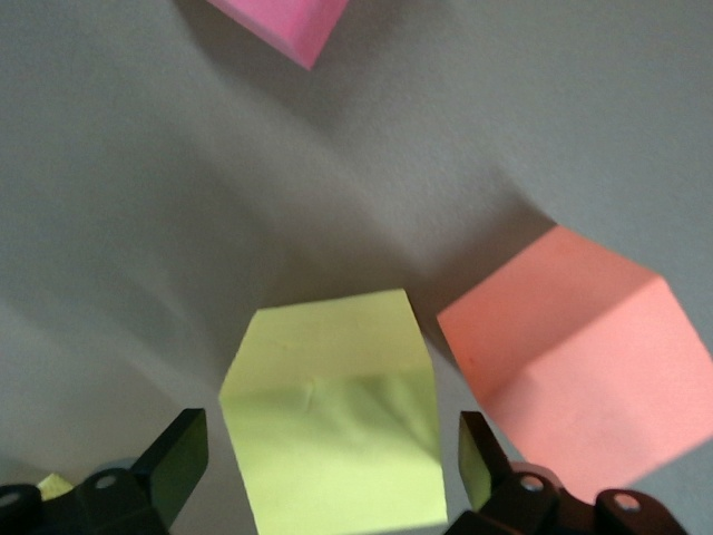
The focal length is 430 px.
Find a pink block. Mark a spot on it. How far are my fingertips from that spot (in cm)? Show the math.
Where the fingertips would meet: at (333, 435), depth ≈ 16.4 cm
Pink block: at (580, 353), depth ≈ 12.0 cm
Ahead = object depth - fingertip depth = 12.0 - 16.4 = -4.4 cm
Right of the fingertips ≈ 7.2 cm
Down from the fingertips ≈ -3.9 cm
Total distance = sqrt(ahead^2 + right^2 + down^2) = sqrt((-4.4)^2 + 7.2^2 + (-3.9)^2) = 9.3 cm
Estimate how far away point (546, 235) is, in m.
0.170
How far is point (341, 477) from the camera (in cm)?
12.9
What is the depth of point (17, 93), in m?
0.147
